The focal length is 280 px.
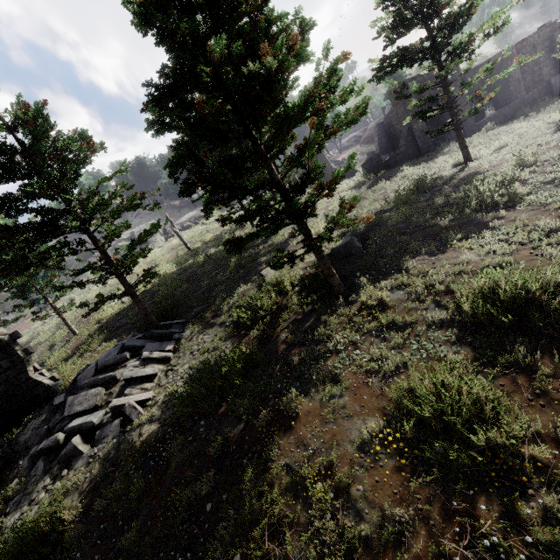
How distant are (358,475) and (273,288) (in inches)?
303

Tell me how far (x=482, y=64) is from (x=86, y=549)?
4050 centimetres

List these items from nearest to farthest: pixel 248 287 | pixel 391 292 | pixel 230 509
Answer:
pixel 230 509, pixel 391 292, pixel 248 287

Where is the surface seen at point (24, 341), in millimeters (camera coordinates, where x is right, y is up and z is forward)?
(-23357, -5649, 25641)

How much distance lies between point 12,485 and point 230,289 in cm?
967

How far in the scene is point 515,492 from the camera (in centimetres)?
345

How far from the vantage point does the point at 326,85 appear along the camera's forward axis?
6.36m

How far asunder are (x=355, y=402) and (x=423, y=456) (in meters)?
1.41

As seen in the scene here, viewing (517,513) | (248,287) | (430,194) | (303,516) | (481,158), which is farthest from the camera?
(481,158)

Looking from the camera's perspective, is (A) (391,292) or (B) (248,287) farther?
(B) (248,287)

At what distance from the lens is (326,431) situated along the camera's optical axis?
16.7 feet

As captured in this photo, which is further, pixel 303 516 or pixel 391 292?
pixel 391 292

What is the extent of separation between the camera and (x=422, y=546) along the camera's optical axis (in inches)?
131

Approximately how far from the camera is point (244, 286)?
12820mm

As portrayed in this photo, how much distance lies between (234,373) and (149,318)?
7.50 m

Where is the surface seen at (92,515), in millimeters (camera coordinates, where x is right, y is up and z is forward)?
(-4184, -5257, 6242)

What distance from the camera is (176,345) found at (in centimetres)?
1100

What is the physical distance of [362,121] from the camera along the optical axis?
7438 cm

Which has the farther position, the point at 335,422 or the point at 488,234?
the point at 488,234

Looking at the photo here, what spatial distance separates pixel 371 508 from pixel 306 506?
1005mm

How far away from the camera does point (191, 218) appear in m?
50.4

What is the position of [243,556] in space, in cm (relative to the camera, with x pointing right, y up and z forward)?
(-55, -418, 424)

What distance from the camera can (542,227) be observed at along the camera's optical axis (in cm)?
785
